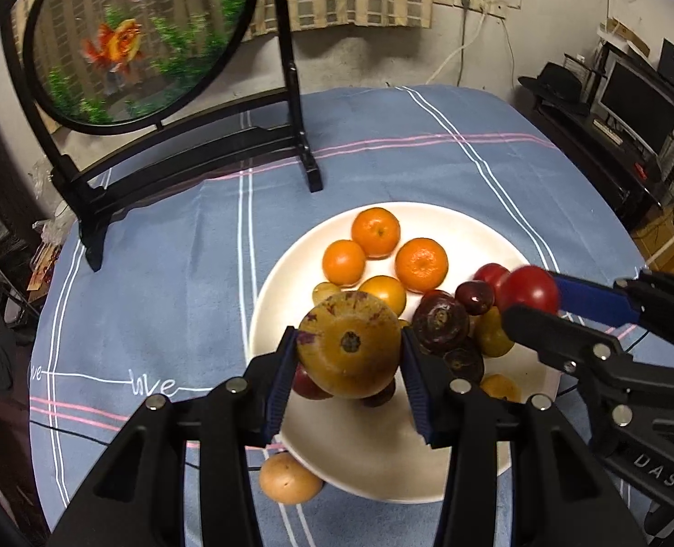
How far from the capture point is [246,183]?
343mm

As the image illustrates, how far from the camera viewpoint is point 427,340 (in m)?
0.18

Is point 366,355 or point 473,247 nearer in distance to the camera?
point 366,355

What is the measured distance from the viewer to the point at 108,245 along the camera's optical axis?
11.97 inches

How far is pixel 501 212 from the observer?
27.7 centimetres

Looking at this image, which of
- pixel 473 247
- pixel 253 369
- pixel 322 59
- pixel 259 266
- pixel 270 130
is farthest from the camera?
pixel 322 59

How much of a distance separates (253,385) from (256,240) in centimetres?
23.0

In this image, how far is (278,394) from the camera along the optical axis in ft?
0.27

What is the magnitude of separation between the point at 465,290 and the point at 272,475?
0.639 feet

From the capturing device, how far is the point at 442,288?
23.8 centimetres

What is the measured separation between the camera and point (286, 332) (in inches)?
4.45

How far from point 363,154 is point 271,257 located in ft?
0.61

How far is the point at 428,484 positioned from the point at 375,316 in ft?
0.46

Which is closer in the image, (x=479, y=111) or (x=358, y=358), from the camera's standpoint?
(x=358, y=358)

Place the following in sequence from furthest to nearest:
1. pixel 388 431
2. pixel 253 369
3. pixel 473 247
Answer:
pixel 473 247 → pixel 388 431 → pixel 253 369

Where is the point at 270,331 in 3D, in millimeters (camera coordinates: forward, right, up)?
(210, -51, -45)

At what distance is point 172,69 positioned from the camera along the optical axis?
0.20 metres

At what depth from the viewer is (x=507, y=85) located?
847mm

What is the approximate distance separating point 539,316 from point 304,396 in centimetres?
15.2

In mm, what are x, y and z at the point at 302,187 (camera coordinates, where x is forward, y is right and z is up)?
(334, -43, 107)

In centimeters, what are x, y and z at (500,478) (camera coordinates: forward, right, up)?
(15.1, 12.9, -16.9)

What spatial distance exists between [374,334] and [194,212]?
0.30m

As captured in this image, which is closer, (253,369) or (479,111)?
(253,369)
